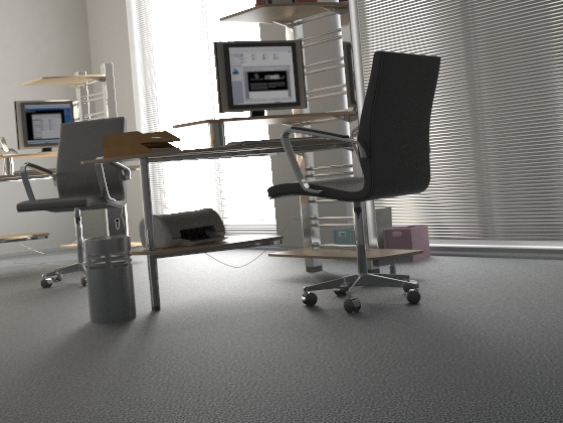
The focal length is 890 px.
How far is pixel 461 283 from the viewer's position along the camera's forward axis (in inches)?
169

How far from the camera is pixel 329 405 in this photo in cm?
231

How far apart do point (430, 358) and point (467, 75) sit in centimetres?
297

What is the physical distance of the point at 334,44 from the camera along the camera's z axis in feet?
20.2

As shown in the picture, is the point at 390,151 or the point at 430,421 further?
the point at 390,151

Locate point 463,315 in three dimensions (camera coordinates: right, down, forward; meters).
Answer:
(0.69, 0.39, 3.44)

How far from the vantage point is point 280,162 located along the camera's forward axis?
6.72m

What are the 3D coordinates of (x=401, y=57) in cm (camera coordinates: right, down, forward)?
(49, -63, 365)

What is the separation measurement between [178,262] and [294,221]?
0.91 meters

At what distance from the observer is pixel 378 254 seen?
459 centimetres

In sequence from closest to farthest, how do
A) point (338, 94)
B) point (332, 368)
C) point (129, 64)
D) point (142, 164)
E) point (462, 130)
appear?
point (332, 368), point (142, 164), point (338, 94), point (462, 130), point (129, 64)

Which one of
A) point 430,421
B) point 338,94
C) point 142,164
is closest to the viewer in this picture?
point 430,421

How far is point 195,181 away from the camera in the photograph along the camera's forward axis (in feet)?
25.5

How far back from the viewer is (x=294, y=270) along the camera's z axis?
5383 mm

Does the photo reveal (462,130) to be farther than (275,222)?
No

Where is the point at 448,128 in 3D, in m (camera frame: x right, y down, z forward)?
(1.03, -0.51, 5.52)

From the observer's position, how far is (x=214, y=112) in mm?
7642

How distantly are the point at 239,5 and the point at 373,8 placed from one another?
152 cm

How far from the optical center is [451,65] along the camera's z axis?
5.46 metres

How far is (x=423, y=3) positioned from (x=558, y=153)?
1326 millimetres

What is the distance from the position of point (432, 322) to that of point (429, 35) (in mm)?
2713

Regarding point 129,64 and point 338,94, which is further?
point 129,64

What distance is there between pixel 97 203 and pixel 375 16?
2.21m
